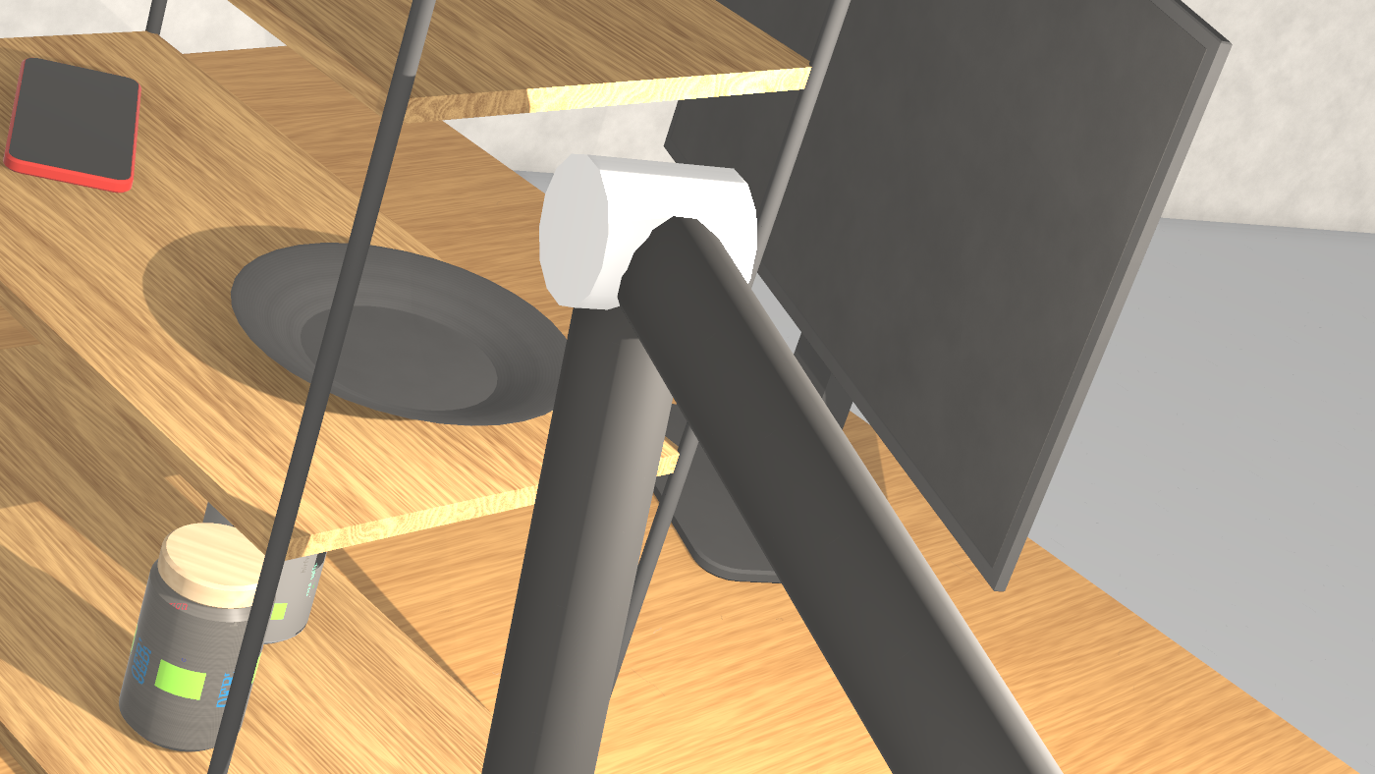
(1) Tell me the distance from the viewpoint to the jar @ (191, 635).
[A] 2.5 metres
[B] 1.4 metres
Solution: B
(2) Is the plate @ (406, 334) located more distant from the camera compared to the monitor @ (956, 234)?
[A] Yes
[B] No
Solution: B
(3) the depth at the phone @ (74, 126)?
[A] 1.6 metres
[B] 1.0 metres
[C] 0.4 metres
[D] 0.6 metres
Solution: A
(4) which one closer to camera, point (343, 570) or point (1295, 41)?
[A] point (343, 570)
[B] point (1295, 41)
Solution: A
